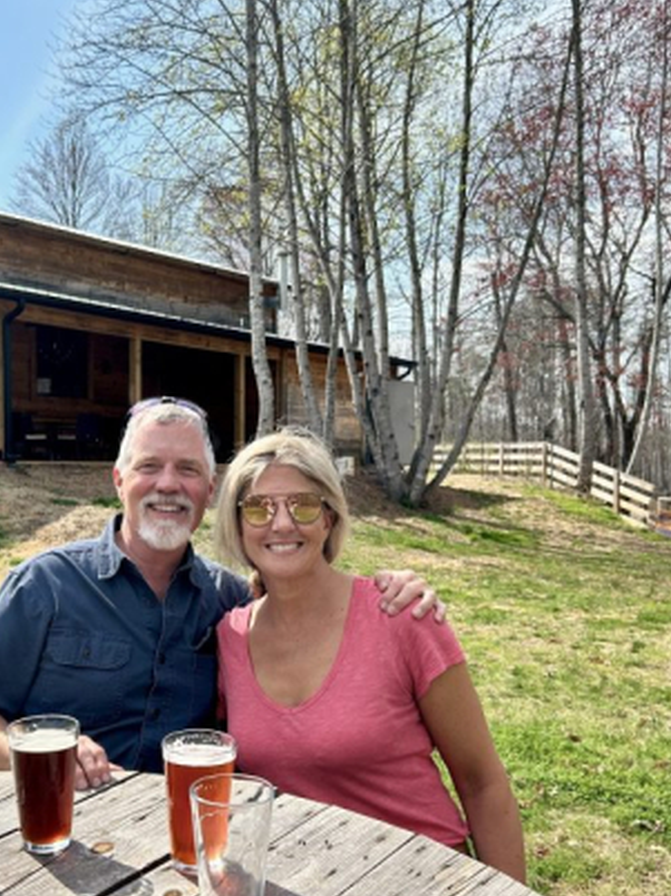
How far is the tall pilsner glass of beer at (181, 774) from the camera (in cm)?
140.1
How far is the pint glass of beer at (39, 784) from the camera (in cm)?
145.3
